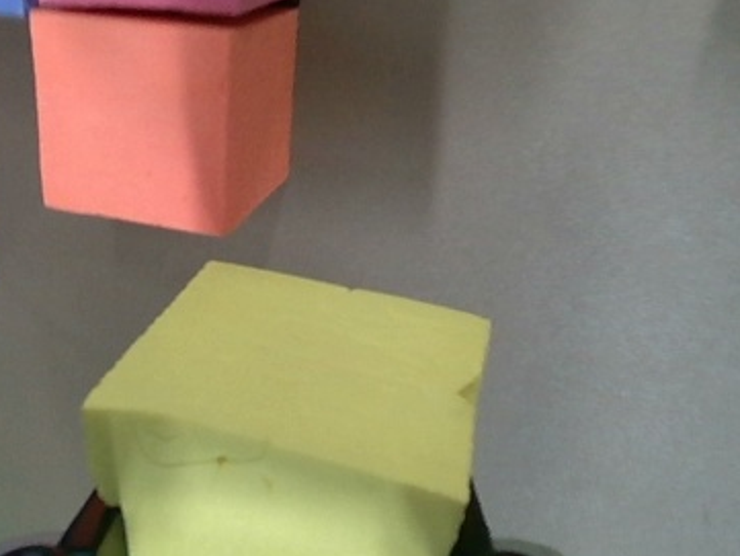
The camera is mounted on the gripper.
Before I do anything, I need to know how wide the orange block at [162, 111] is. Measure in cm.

Approx. 7.9 centimetres.

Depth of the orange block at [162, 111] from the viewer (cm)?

Approx. 22.1 centimetres.

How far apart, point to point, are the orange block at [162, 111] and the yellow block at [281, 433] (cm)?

Approx. 12.3 centimetres.

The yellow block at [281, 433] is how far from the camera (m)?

Approx. 0.123 metres.

